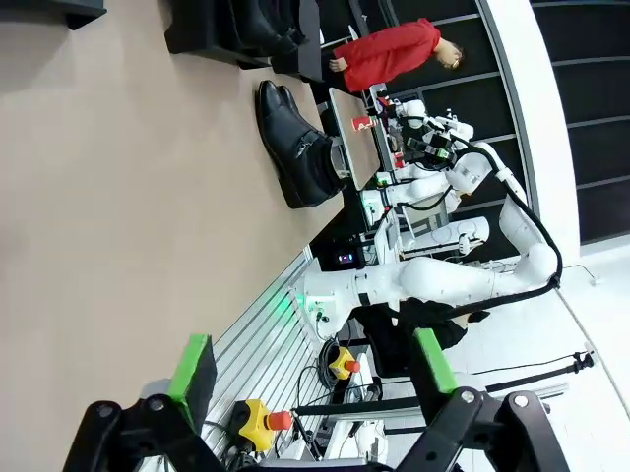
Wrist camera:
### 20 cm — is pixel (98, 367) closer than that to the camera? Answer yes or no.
No.

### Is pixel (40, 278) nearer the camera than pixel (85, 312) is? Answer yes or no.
Yes.

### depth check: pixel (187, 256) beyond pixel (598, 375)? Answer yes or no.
No.

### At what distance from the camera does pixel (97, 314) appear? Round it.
27 cm.

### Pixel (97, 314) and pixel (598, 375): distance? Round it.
349 cm.

